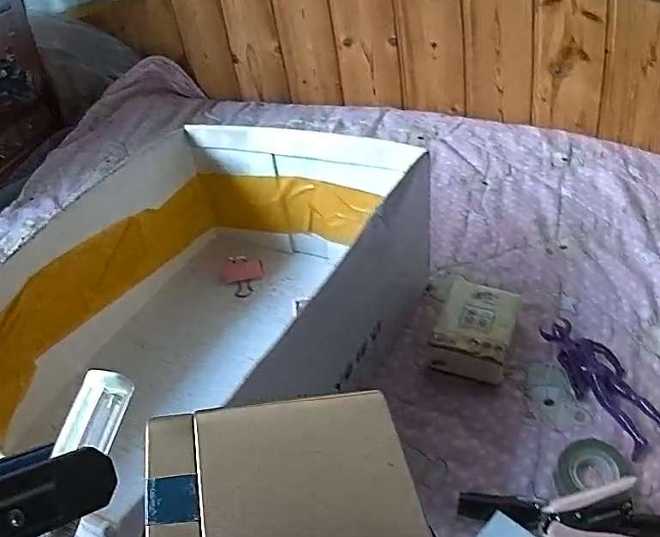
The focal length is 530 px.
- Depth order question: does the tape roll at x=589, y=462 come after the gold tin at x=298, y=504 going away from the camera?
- yep
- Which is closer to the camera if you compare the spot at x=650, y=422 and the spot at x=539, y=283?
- the spot at x=650, y=422
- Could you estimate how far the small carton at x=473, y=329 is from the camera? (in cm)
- around 34.2 cm
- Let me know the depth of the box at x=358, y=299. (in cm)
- around 28.3 cm
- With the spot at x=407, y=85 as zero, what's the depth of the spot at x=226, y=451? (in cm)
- around -61.5 cm
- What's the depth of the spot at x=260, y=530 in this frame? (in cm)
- around 8.1 cm
